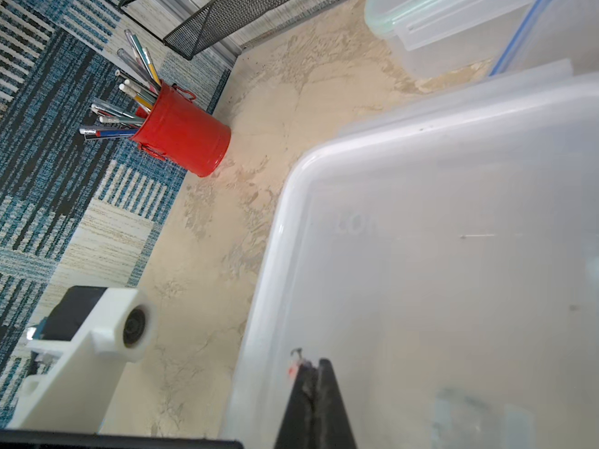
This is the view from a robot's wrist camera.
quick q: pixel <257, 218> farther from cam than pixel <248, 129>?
no
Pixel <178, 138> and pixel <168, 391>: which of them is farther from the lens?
pixel <178, 138>
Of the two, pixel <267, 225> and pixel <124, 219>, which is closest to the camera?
pixel <267, 225>
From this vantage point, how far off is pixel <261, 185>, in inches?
15.6
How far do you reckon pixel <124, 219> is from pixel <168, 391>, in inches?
13.3
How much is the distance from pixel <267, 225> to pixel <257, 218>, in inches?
1.0
